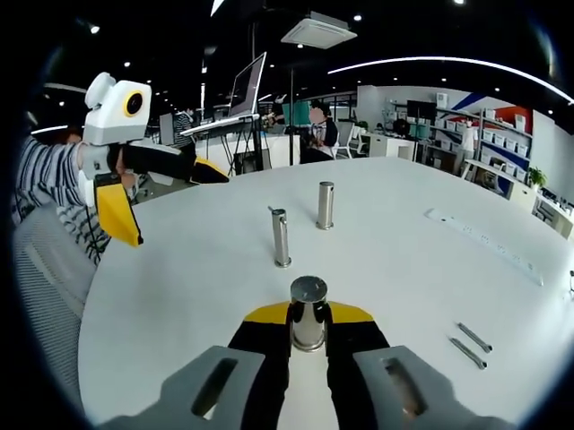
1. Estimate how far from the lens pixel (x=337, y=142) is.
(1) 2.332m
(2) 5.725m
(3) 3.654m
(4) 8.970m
1
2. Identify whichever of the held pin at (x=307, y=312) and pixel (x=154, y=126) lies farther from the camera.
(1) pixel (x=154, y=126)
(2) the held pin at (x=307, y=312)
1
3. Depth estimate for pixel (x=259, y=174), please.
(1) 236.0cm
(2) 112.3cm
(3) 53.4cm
3
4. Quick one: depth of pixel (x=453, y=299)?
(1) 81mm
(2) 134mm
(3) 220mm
2
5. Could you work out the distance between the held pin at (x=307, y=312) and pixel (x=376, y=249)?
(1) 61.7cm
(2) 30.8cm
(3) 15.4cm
3
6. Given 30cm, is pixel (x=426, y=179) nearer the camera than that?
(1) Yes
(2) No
2
